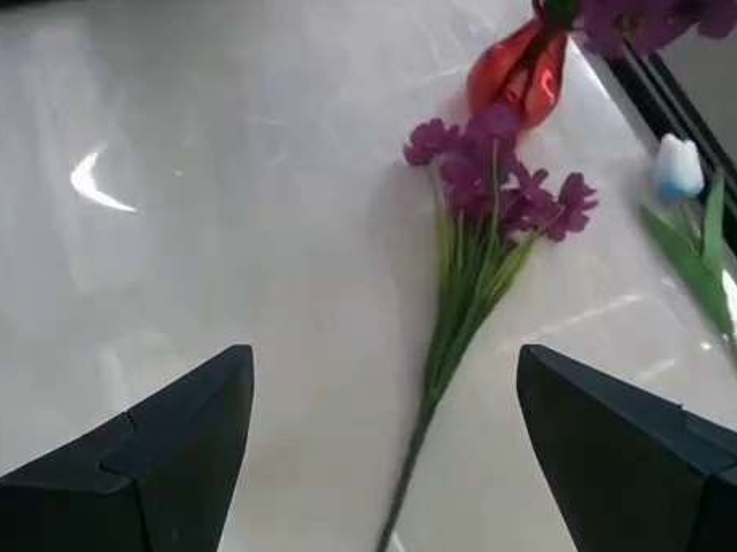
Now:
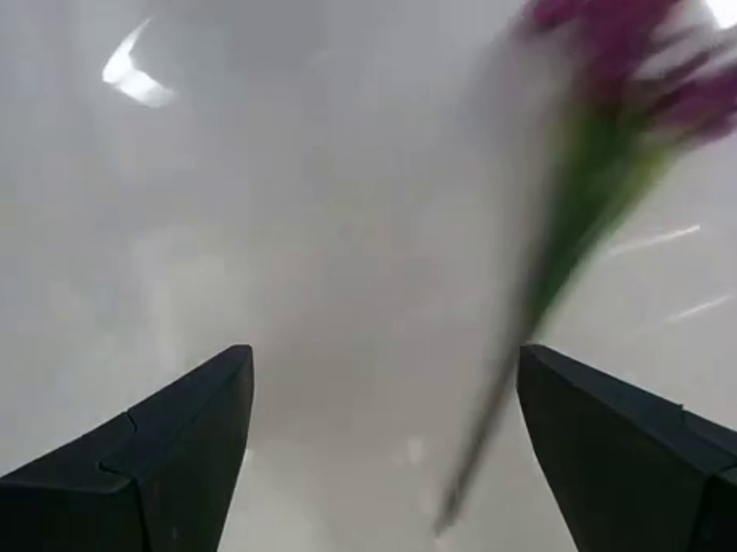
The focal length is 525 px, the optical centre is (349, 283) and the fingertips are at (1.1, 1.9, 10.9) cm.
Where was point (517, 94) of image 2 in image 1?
[404, 213]
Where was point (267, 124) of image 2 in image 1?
[213, 234]
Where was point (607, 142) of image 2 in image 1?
[478, 248]
